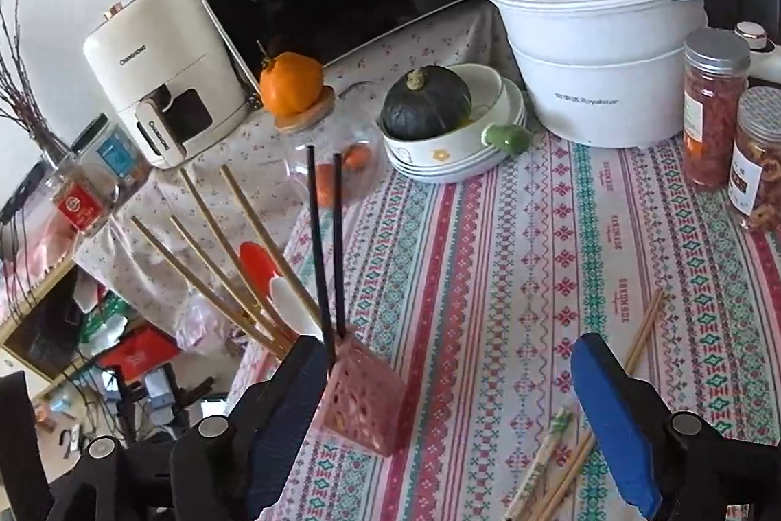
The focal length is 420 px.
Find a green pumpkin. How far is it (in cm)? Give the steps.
Location: (425, 101)
Opposite edges: (379, 118), (468, 88)
Apparent size = √((468 - 379)² + (118 - 88)²) = 94 px
Actual size ≈ 10.5 cm
Depth = focal length × actual size / apparent size = 420 × 10.5 / 94 = 46.9 cm
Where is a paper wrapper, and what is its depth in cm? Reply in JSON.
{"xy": [533, 476], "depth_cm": 25.2}
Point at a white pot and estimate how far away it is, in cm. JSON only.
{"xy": [598, 57], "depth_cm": 33.4}
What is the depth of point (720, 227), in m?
0.325
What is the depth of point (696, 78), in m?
0.281
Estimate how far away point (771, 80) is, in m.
0.301
